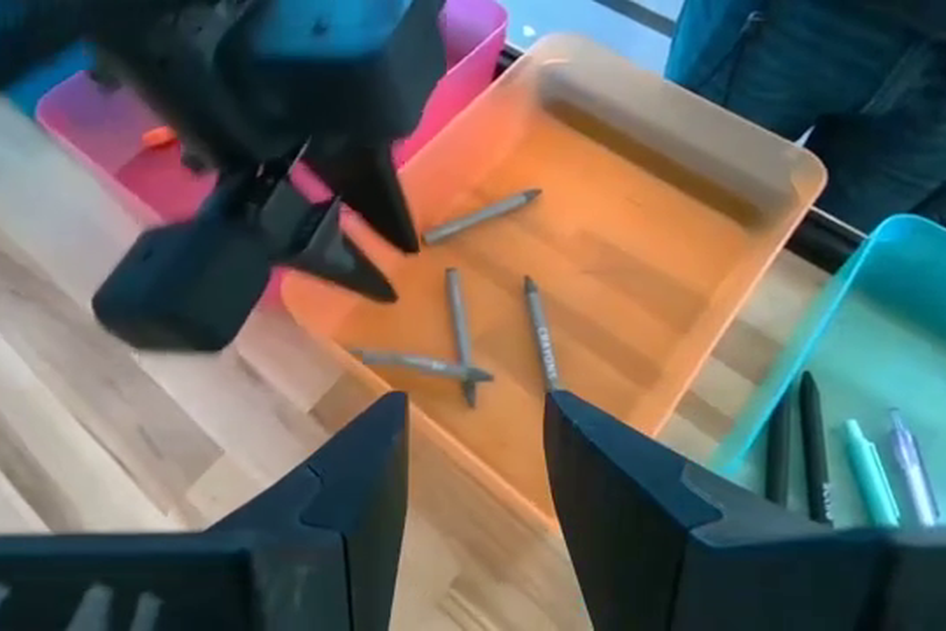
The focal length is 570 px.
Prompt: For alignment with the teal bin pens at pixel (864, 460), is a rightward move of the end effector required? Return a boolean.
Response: True

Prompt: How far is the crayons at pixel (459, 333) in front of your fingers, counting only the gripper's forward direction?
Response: About 8.6 inches, forward only.

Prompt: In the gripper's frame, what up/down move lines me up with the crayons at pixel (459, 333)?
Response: The gripper's vertical error to the crayons at pixel (459, 333), expressed in its own frame, is 2.9 inches down.

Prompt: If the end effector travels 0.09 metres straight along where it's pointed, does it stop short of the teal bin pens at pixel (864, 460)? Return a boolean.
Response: True

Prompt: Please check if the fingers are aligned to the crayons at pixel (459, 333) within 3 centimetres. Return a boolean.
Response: False

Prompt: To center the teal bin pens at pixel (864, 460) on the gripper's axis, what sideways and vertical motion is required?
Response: It's 8.7 inches to the right and 4.7 inches down in the gripper's frame.

